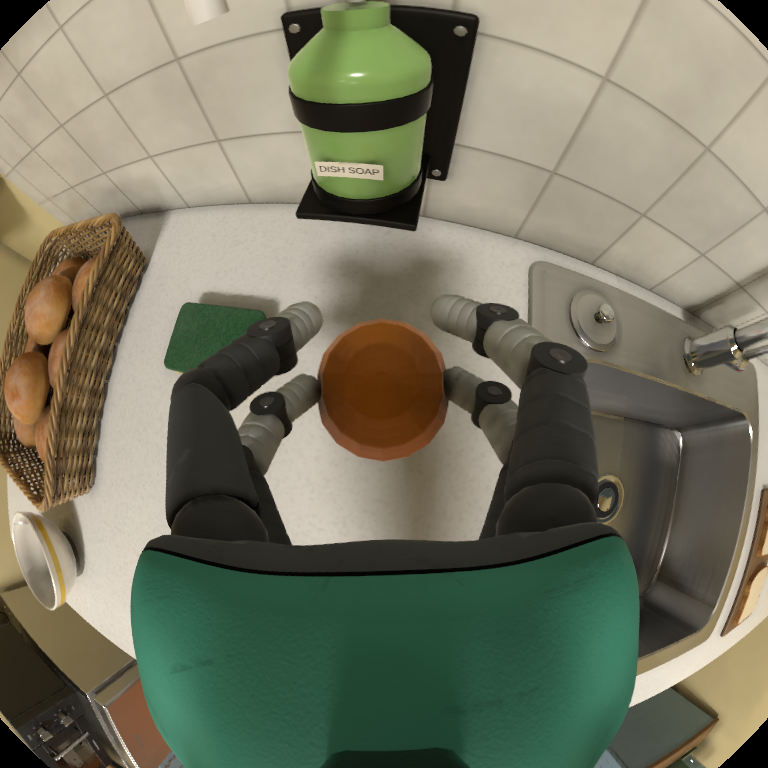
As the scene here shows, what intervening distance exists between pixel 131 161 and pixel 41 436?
328mm

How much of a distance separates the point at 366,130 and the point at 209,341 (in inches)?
7.93

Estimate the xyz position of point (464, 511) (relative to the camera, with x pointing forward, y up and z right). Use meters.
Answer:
(0.236, -0.107, 0.067)

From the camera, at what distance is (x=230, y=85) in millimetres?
135

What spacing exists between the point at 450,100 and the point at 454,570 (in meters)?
0.243

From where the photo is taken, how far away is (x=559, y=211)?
0.222 m

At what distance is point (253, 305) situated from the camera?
26.9 cm

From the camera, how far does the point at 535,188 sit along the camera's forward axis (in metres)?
0.206

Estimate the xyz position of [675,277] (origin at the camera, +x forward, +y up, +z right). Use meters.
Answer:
(0.228, 0.125, 0.342)

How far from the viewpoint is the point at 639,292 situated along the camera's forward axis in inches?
10.75

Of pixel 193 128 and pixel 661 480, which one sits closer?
pixel 193 128

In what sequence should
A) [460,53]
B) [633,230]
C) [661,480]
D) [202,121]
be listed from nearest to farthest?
[460,53] < [202,121] < [633,230] < [661,480]

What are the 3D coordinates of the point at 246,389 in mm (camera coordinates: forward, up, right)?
(87, -2, -42)

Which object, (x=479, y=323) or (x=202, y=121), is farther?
(x=202, y=121)

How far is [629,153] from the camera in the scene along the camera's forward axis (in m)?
0.130

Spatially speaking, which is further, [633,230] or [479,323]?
[633,230]

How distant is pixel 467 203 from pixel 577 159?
0.379 ft

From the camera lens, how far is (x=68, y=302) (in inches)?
8.37

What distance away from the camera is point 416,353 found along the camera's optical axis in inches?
5.12

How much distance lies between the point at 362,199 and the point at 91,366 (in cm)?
32.1

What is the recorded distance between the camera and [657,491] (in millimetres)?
389

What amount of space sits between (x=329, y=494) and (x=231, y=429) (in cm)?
19.2

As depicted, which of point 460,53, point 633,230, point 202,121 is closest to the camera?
point 460,53
